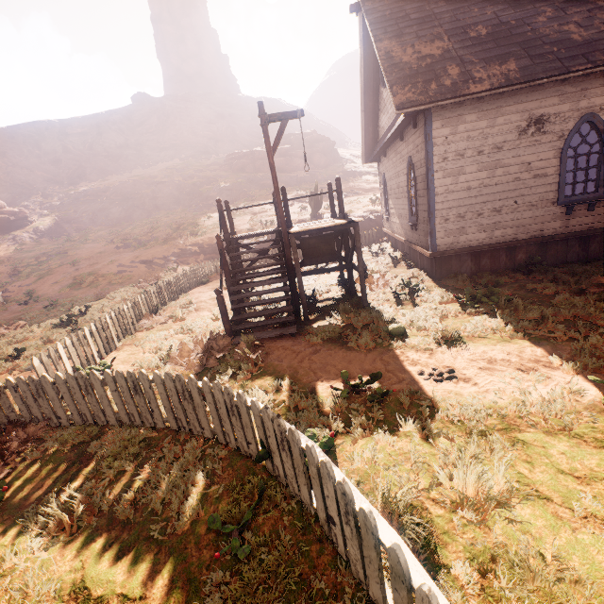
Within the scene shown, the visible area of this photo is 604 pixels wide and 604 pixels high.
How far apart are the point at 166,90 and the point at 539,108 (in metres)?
89.2

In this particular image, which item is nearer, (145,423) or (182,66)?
(145,423)

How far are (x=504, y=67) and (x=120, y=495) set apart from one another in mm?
11935

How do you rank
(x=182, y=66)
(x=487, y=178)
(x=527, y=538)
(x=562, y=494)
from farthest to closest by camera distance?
1. (x=182, y=66)
2. (x=487, y=178)
3. (x=562, y=494)
4. (x=527, y=538)

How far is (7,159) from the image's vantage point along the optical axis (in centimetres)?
4931

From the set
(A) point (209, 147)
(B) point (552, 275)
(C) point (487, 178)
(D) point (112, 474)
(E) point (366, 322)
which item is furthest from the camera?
(A) point (209, 147)

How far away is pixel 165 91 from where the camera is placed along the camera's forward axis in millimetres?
73562

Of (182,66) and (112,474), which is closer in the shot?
(112,474)

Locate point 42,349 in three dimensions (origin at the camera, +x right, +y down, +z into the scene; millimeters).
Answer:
(-8196, 1508, 9555)

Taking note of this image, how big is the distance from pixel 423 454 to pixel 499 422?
3.66ft

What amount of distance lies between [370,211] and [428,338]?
1973 centimetres

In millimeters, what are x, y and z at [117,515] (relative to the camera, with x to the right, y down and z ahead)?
(-2086, 2417, 3414)

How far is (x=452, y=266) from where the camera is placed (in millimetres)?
9523

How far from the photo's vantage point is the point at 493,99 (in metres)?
7.99

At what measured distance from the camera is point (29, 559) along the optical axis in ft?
10.1

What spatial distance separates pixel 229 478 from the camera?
364 centimetres

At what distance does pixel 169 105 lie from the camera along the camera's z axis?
62.1 m

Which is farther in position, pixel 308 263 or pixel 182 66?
pixel 182 66

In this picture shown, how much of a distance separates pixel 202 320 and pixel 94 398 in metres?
4.83

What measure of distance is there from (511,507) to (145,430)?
4832 millimetres

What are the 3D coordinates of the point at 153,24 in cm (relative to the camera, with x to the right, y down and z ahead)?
(-3458, -6465, 7025)

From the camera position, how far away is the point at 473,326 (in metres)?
6.14

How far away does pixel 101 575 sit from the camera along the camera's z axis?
2.79m
